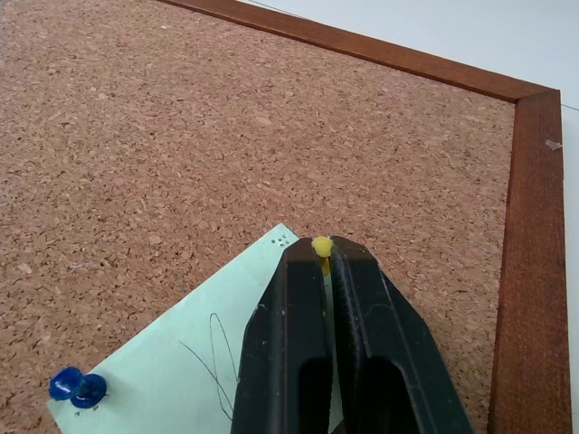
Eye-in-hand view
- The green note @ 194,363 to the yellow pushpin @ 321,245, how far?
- About 4 cm.
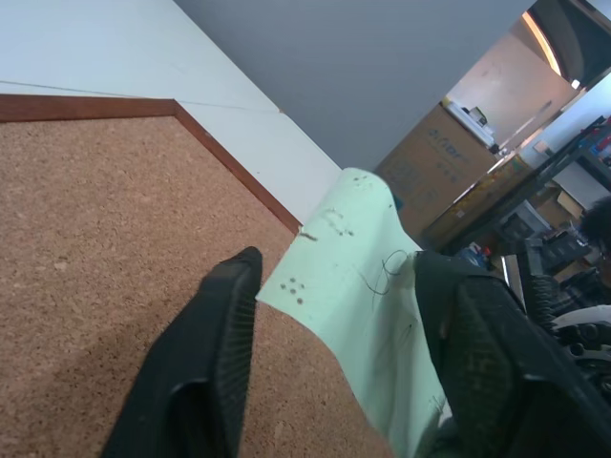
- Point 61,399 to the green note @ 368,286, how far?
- About 10 cm.
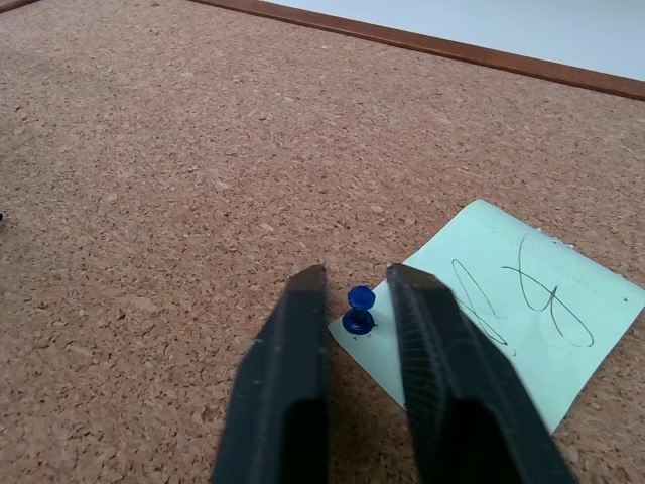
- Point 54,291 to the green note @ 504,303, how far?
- About 12 cm.
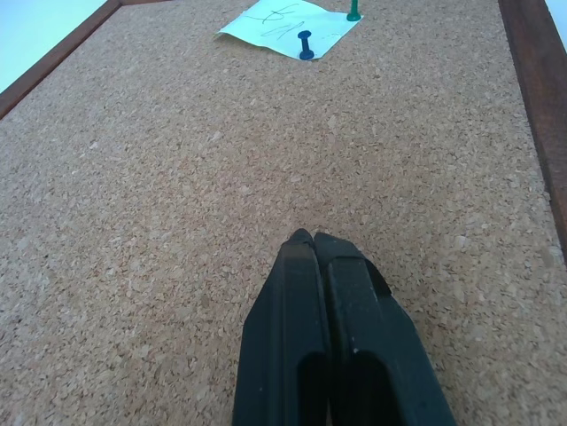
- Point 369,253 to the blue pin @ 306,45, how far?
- About 12 cm.
